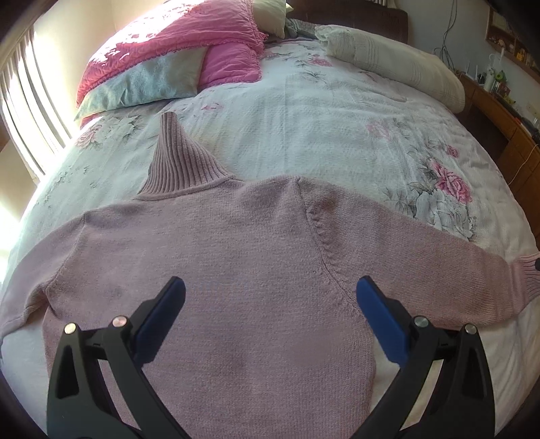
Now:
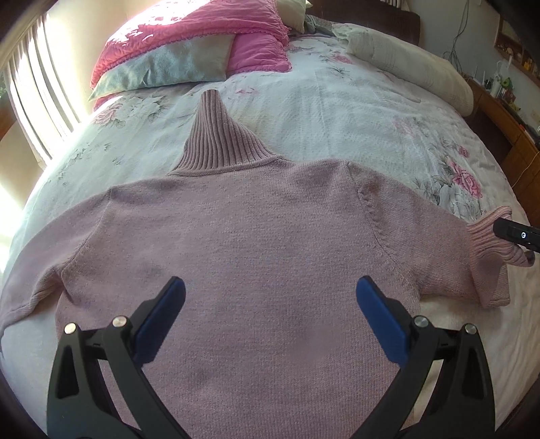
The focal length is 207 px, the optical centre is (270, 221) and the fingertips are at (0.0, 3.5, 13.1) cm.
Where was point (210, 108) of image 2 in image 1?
[166, 132]
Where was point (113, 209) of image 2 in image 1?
[87, 233]
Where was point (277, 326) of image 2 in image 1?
[213, 350]
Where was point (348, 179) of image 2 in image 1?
[295, 198]
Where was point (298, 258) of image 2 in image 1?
[236, 284]
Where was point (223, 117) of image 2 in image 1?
[178, 140]
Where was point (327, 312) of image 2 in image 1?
[263, 341]
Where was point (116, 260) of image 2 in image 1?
[89, 280]
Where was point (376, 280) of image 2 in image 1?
[319, 310]
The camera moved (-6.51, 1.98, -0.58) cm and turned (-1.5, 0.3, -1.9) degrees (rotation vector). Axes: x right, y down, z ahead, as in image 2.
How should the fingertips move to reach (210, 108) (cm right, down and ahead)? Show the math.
In image 1: (166, 132)
Lens distortion: too large to triangulate
Estimated depth ≈ 27.0 cm
Right of the camera ≈ -9.2 cm
Down from the camera ≈ -17.0 cm
Offset = (right, down, depth) − fingertips = (-9.2, -17.0, 27.0) − (0.0, 3.5, 13.1) = (-9.2, -20.5, 13.9) cm
Between the fingers? no
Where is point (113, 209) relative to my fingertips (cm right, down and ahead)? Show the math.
In image 1: (87, 233)
Lens distortion: too large to triangulate
Estimated depth ≈ 23.5 cm
Right of the camera ≈ -22.8 cm
Down from the camera ≈ -1.7 cm
Offset = (right, down, depth) − fingertips = (-22.8, -1.7, 23.5) − (0.0, 3.5, 13.1) = (-22.8, -5.2, 10.4) cm
Between the fingers? no
